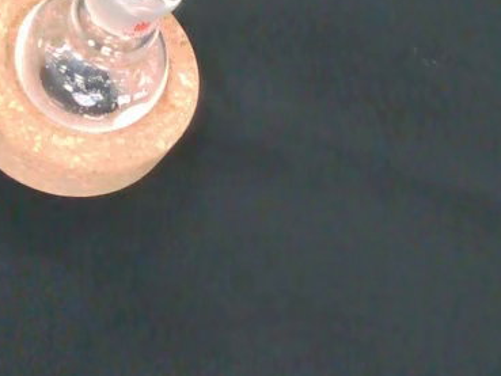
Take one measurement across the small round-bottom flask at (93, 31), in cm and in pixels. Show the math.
Physical size ≈ 4.5 cm
Opposite edges: (26, 18), (164, 46)
Size in pixels = sqrt((164 - 26)^2 + (46 - 18)^2) = 141 px
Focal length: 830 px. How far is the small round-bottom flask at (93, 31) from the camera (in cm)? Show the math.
Distance = focal length * physical size / size in pixels = 830 * 4.5 / 141 = 26.5 cm
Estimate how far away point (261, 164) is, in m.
0.34
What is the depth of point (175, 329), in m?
0.30
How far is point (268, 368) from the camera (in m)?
0.31
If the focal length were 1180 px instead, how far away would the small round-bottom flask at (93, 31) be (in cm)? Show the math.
Distance = focal length * physical size / size in pixels = 1180 * 4.5 / 141 = 37.7 cm
